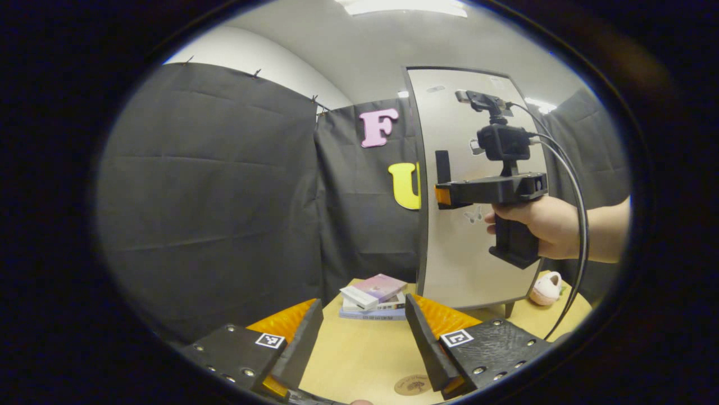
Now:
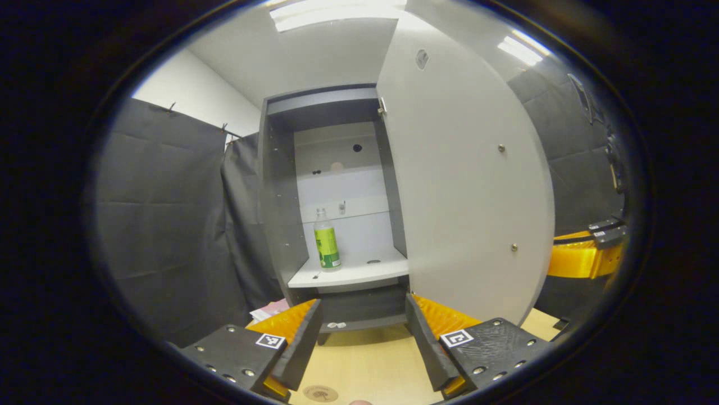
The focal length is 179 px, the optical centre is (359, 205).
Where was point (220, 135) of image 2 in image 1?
[311, 106]
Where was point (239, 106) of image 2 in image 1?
[319, 82]
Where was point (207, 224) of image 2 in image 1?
[297, 189]
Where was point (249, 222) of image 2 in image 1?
[345, 192]
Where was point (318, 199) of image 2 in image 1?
hidden
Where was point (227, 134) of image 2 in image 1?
[317, 105]
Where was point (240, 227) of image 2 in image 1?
[333, 196]
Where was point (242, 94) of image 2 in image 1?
[321, 72]
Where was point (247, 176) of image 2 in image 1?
[346, 146]
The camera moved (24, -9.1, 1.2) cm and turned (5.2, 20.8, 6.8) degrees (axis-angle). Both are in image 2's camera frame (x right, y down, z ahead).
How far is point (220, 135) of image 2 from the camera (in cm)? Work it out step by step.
In image 1: (311, 106)
Lens distortion: too large to triangulate
Depth ≈ 108.3 cm
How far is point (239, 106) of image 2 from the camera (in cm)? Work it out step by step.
In image 1: (319, 82)
Lens distortion: too large to triangulate
Depth ≈ 174.1 cm
